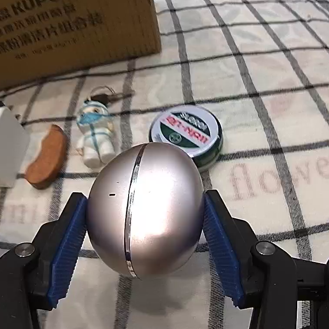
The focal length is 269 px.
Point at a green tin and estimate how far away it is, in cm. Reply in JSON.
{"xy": [185, 133], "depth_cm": 17.2}
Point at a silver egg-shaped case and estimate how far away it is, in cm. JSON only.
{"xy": [145, 212], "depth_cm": 9.9}
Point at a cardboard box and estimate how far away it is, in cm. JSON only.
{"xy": [47, 3], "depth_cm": 21.2}
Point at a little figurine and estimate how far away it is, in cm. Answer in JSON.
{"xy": [95, 133], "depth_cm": 19.0}
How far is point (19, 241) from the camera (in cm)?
16.3
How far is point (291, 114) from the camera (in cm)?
18.6
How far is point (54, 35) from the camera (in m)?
0.238
